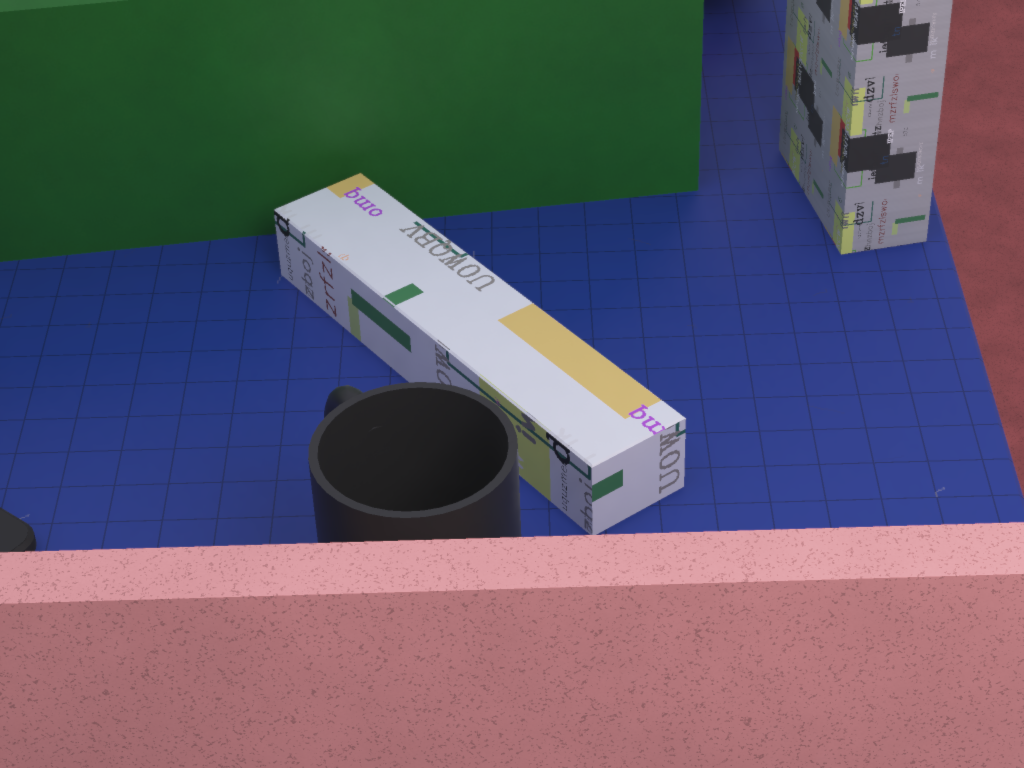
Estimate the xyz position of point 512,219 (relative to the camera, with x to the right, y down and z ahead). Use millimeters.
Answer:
(0, -72, 953)

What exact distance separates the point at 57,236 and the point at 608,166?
0.793ft

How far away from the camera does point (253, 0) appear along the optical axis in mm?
878

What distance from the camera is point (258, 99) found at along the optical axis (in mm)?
907

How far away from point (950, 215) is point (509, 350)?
5.864 feet

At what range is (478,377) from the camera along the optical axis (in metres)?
0.812

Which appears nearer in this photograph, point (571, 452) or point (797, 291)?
point (571, 452)

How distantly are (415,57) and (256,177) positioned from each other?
88 millimetres

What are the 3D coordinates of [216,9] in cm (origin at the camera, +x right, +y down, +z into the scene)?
(-12.0, -15.2, 87.8)

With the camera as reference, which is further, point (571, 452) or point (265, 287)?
point (265, 287)

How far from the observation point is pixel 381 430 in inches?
28.47

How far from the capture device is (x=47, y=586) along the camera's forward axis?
57.7 cm

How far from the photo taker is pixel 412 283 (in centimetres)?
85.8

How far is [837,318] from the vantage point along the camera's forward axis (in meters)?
0.889

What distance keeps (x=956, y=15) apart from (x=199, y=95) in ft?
7.055

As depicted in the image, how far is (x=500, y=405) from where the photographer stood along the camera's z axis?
31.76 inches

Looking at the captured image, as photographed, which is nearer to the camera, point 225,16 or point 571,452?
point 571,452

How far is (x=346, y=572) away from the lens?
57.8 cm

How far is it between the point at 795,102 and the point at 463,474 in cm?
30.3

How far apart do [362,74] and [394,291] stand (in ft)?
0.355

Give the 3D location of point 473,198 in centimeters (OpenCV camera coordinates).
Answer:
(-1.7, -8.2, 95.2)
